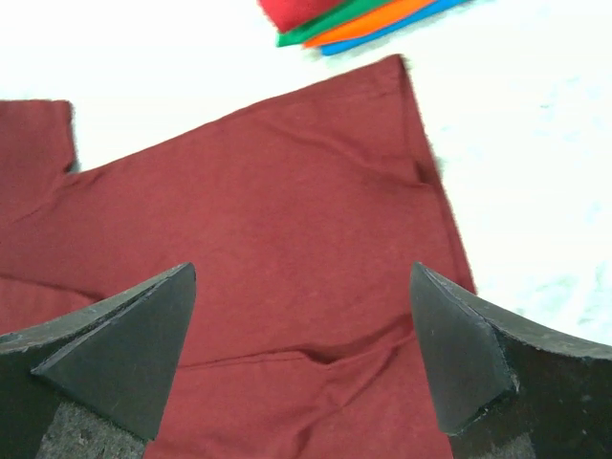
For the fingertips to be even with the cloth at [302, 201], the arm must advance 15.0 centimeters.
